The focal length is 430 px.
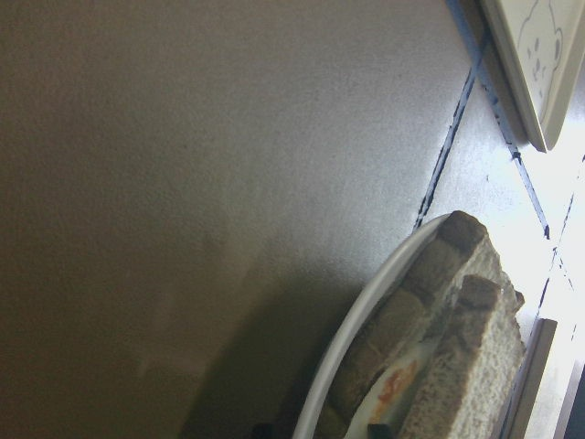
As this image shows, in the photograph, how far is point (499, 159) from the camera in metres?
0.316

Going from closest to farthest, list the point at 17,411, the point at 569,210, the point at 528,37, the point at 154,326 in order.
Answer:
the point at 17,411
the point at 154,326
the point at 528,37
the point at 569,210

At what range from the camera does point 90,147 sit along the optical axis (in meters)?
0.102

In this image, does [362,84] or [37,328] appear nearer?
[37,328]

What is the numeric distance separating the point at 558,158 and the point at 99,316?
486 mm

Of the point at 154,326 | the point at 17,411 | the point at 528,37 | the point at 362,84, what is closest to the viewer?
the point at 17,411

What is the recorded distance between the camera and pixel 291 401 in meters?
0.181

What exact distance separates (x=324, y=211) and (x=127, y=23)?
0.322ft

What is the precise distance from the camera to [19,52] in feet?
0.289

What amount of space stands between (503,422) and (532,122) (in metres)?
0.369

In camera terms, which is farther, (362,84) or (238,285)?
(362,84)

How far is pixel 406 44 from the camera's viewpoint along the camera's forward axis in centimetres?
19.5

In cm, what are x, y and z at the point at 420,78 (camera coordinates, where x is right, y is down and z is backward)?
(6.3, -7.1, -21.0)

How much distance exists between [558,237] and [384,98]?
44.6 cm

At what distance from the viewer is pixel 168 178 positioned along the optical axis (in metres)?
0.119

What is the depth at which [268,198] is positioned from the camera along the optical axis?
0.149m

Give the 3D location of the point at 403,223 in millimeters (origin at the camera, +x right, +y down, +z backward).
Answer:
(58, 1, -225)

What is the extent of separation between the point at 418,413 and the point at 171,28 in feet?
0.475

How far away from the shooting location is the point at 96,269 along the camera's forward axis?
0.109 m

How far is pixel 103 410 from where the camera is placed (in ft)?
0.386

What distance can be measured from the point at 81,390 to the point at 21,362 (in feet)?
0.061

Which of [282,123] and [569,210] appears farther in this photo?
[569,210]

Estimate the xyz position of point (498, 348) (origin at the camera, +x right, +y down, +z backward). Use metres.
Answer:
(0.086, 0.053, -0.179)
